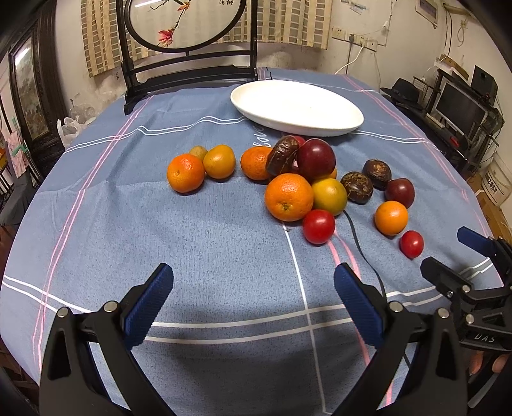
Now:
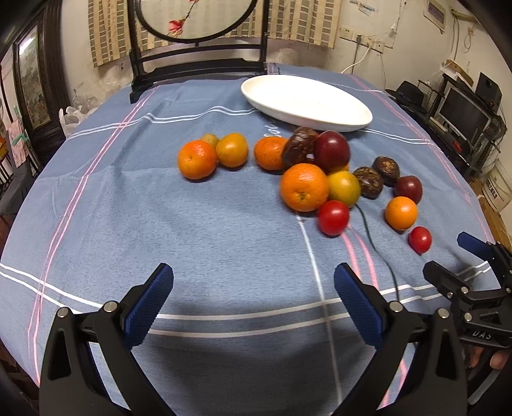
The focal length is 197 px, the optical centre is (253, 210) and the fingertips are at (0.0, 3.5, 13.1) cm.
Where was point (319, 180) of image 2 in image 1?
[302, 189]
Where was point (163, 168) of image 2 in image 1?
[155, 182]
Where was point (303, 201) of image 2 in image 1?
[286, 211]
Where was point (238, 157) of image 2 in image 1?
[225, 168]
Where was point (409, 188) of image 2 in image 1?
[400, 192]
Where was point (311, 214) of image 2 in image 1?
[296, 223]
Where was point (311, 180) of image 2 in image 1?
[294, 191]
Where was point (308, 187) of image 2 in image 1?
[290, 198]
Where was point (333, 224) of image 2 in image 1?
[318, 232]
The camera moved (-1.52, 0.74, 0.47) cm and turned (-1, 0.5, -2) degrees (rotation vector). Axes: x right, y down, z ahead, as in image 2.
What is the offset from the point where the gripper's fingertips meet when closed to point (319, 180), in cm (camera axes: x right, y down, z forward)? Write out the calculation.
In image 1: (302, 189)
Lens distortion: too large to triangulate
Depth ≈ 16.3 cm
Right of the camera ≈ 5.8 cm
Down from the camera ≈ -2.7 cm
Offset = (right, down, depth) - fingertips = (5.8, -2.7, 16.3) - (0.0, 3.5, 13.1) = (5.8, -6.2, 3.2) cm
If I closed now, would that point be between the fingertips? no
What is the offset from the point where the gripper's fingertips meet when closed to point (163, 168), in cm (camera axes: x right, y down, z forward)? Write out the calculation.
In image 1: (155, 182)
Lens distortion: too large to triangulate
Depth ≈ 21.6 cm
Right of the camera ≈ -10.8 cm
Down from the camera ≈ -5.0 cm
Offset = (right, down, depth) - fingertips = (-10.8, -5.0, 21.6) - (0.0, 3.5, 13.1) = (-10.8, -8.5, 8.5) cm
If I closed now, would that point be between the fingertips? no
